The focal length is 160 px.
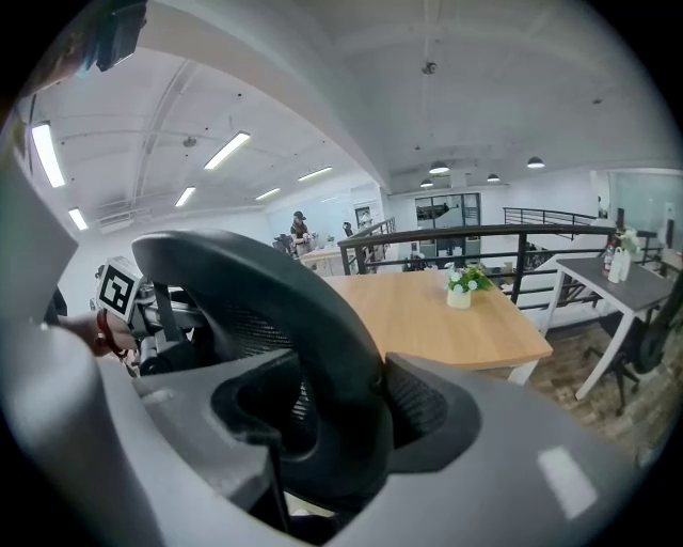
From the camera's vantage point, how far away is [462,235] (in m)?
1.120

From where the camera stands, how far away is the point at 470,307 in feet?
2.012

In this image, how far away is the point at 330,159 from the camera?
515.2 cm

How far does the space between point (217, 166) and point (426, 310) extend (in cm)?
588.0

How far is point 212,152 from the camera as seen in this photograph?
277.4cm

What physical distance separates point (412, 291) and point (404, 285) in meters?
0.092

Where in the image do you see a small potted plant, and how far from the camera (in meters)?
(461,285), 0.570 meters

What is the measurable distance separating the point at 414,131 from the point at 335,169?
9.815 ft

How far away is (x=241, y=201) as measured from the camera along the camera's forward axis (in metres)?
5.628

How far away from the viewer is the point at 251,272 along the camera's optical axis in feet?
0.290

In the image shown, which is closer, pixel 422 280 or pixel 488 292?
pixel 488 292

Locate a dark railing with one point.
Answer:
(521, 258)

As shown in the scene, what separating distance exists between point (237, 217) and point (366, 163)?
554.2cm

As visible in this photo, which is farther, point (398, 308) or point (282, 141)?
point (282, 141)

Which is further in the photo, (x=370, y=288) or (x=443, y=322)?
(x=370, y=288)

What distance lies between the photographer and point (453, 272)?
0.596 meters

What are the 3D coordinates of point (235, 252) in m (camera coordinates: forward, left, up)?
(0.088, 0.065, 0.013)

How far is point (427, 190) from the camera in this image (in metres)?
6.713

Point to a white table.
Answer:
[632, 280]

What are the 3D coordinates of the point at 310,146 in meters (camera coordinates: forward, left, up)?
(4.165, 0.956, 3.921)
